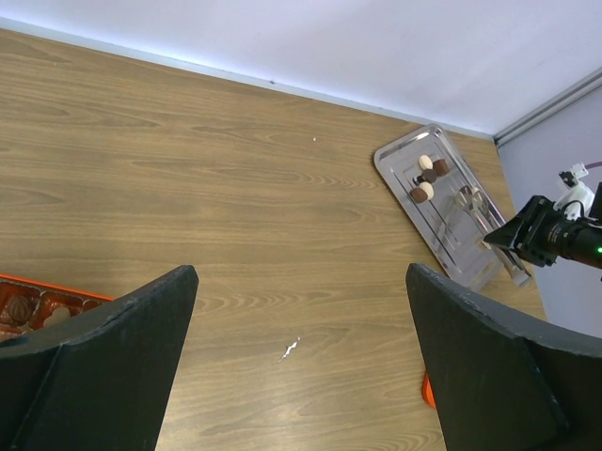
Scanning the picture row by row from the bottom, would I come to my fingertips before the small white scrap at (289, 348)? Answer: No
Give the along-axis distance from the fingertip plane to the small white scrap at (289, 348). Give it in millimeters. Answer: Around 128mm
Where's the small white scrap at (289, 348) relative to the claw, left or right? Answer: Left
